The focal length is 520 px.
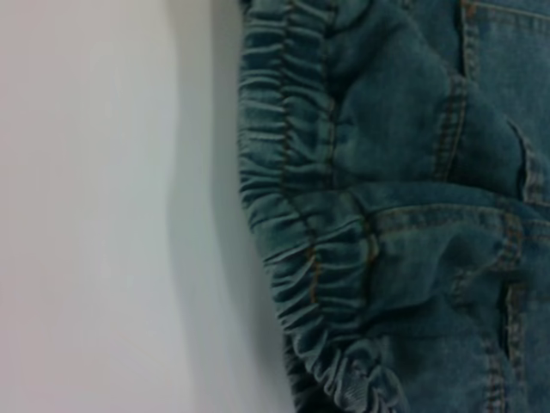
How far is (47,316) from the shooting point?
0.169 metres

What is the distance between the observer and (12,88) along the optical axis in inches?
6.85

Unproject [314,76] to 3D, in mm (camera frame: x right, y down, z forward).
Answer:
(19, -54, 215)

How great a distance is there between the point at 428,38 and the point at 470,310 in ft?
0.437

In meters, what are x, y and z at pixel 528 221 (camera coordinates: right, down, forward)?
(0.119, 0.006, 0.242)

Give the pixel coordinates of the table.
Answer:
(94, 206)

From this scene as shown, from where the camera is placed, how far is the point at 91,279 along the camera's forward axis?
0.176m

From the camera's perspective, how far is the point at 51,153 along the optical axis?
176mm

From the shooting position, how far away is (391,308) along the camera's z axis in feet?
0.714

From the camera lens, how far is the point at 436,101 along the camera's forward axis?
0.234 meters

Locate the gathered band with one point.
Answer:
(292,215)

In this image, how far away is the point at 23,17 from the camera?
17.9 centimetres

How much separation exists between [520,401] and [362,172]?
0.433 ft

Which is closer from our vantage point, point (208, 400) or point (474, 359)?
point (208, 400)

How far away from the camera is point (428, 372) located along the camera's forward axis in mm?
219

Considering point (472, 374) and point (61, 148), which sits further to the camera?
point (472, 374)

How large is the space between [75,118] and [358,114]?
0.110m

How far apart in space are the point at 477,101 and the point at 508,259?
73 mm
